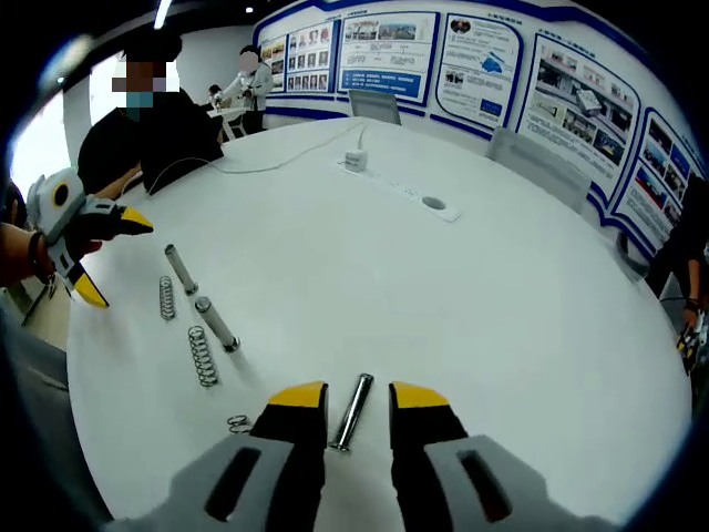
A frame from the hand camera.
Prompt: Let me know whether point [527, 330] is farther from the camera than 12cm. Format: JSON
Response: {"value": true}

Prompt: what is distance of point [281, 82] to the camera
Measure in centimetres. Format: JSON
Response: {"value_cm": 268.1}

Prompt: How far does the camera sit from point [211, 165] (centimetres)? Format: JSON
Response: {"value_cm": 44.2}

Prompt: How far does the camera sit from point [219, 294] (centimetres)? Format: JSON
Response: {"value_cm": 19.9}

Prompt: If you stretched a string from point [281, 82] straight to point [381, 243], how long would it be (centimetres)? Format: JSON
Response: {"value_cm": 408.7}

